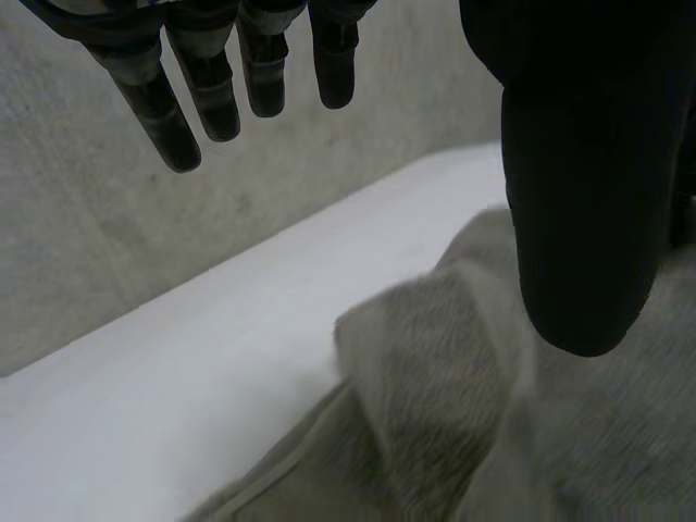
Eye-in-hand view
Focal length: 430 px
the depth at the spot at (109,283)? 57.1 cm
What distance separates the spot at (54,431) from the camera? 33.5 cm
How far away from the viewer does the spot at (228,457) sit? 23.3 cm
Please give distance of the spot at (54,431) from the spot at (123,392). 5.5 cm
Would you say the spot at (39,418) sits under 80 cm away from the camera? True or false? true
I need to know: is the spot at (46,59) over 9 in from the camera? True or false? true
